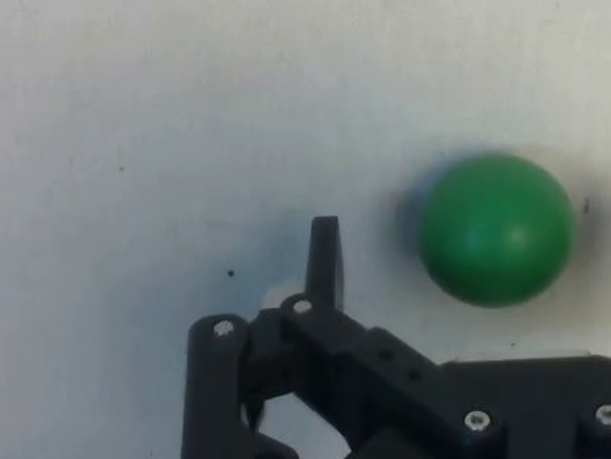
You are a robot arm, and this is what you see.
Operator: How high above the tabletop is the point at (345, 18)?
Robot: About 0 millimetres.
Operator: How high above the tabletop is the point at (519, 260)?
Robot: About 40 millimetres.
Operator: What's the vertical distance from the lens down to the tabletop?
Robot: About 236 millimetres.
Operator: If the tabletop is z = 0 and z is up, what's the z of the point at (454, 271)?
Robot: About 37 millimetres.
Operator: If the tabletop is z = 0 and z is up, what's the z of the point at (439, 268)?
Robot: About 33 millimetres.
